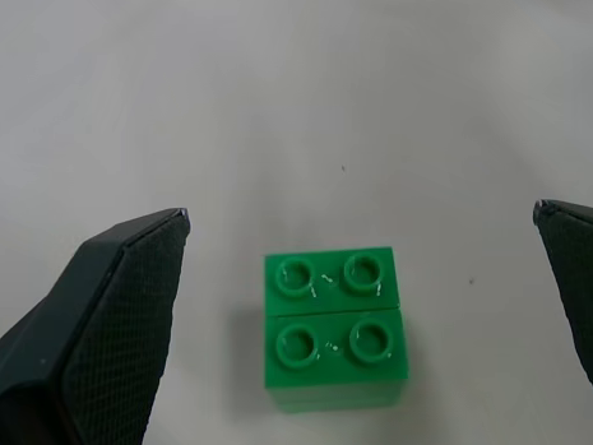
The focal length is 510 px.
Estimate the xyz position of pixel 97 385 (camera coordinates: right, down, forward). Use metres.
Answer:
(-0.025, 0.020, 0.065)

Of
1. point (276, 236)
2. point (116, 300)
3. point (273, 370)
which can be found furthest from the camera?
point (276, 236)

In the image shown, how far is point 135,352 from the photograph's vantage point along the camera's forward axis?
0.07 meters

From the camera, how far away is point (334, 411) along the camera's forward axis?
0.13 metres

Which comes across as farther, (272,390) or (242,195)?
(242,195)

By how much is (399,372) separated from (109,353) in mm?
66

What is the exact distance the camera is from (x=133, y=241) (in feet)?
0.26

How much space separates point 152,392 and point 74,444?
20 mm

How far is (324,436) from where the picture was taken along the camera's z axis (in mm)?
131

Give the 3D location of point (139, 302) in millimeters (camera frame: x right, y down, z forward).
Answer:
(-23, 12, 77)

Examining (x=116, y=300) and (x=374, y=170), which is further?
(x=374, y=170)

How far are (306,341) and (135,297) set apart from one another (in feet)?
0.17

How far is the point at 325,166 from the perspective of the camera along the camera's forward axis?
0.17 m

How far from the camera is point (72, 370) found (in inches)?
2.36

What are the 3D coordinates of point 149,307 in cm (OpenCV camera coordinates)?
(-2.3, 1.3, 8.1)

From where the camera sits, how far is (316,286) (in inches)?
4.78

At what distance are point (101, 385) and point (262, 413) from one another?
0.07 m

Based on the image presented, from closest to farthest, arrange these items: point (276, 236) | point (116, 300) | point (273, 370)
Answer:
point (116, 300)
point (273, 370)
point (276, 236)

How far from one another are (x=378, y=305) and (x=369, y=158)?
68 mm

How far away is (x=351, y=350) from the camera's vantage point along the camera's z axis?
11.2 centimetres

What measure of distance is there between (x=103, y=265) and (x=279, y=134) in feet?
0.39

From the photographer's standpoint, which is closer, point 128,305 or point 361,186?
point 128,305

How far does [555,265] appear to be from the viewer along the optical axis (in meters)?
0.09
